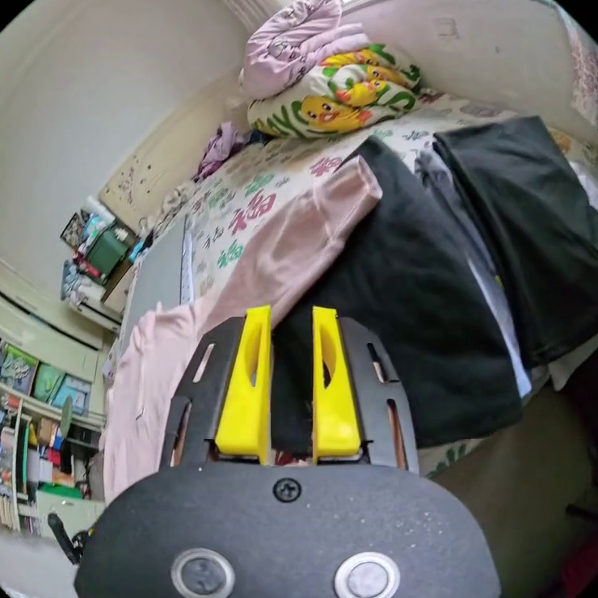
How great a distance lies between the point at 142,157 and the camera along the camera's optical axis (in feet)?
4.768

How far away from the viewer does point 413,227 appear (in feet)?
0.674

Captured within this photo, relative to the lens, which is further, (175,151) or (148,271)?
(175,151)

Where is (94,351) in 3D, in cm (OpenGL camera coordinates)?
(-230.1, -54.6, -190.9)

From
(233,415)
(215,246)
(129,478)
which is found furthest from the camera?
(215,246)

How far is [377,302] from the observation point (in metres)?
0.229

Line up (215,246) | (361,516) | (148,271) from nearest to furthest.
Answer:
(361,516), (215,246), (148,271)

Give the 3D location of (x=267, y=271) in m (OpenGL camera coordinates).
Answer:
(-0.051, 0.045, -0.366)

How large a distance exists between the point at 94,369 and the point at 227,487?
2.887 meters

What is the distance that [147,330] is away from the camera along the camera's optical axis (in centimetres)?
67.2

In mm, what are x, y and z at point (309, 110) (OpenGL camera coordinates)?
(43, 702, -692)

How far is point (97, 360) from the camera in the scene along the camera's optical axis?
1875mm

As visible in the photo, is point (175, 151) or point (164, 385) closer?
point (164, 385)

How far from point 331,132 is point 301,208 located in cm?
75.1

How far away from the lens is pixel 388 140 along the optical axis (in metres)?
0.654

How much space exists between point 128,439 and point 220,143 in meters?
1.863

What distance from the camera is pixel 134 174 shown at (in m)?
1.497

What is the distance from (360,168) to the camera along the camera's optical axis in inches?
9.92

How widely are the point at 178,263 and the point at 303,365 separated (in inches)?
32.99

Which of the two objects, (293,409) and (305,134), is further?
(305,134)

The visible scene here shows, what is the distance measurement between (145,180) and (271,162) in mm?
1332

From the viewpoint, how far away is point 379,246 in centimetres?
23.4

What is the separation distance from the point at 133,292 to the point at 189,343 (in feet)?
2.826
